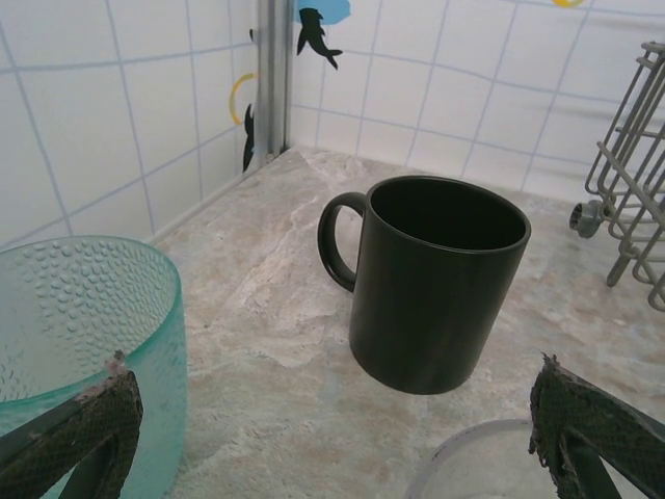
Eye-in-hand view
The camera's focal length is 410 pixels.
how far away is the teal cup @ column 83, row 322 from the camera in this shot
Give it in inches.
6.7 in
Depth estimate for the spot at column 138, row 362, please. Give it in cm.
11.5 cm
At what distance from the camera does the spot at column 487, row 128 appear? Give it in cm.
49.3 cm
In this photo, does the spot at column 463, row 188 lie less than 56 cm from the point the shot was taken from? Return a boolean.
True
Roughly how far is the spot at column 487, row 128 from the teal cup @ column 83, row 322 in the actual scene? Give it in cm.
47.3 cm
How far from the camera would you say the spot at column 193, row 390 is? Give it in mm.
217 mm
